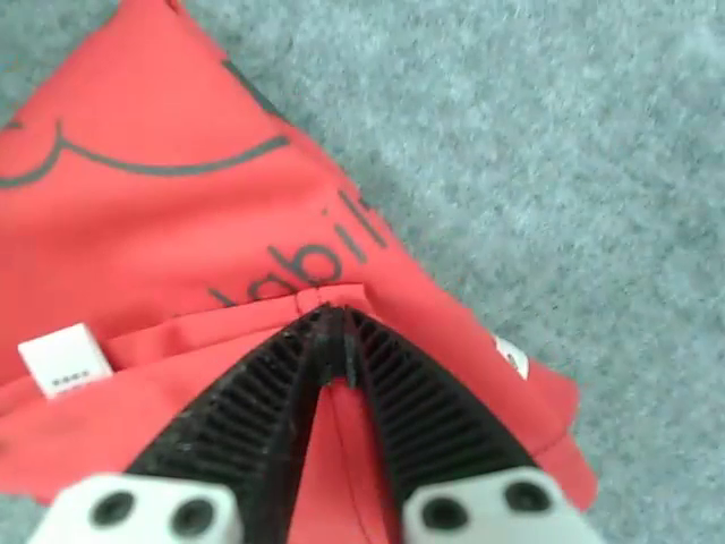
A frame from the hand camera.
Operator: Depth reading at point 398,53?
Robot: 14 cm
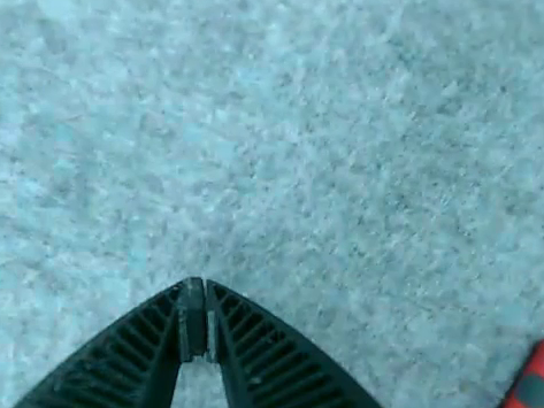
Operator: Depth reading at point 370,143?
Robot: 14 cm
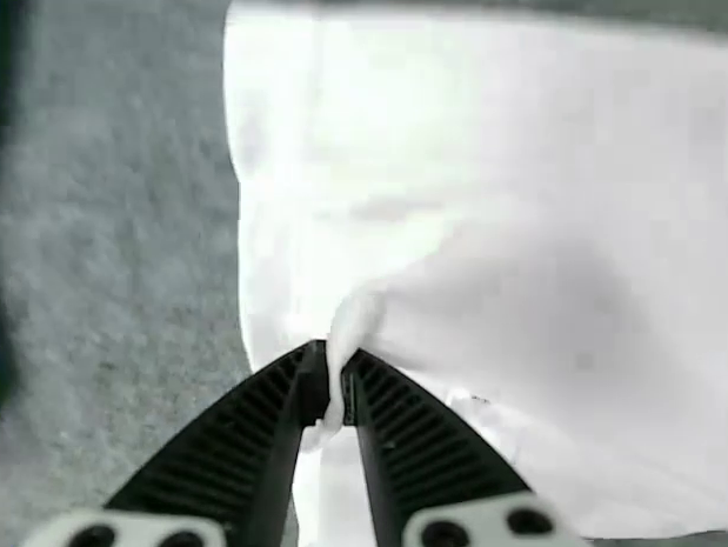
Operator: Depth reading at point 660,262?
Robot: 14 cm
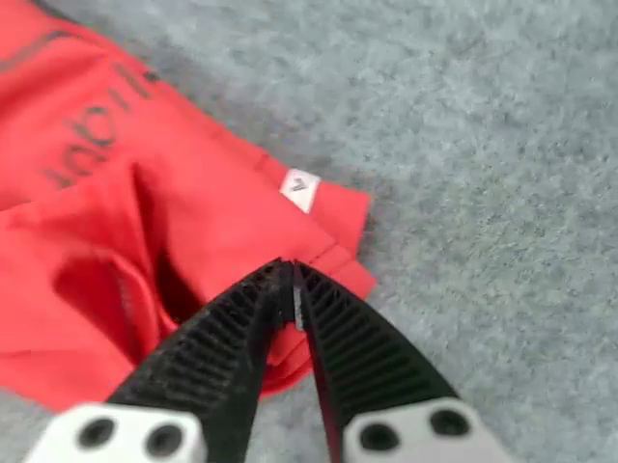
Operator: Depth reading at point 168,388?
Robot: 9 cm
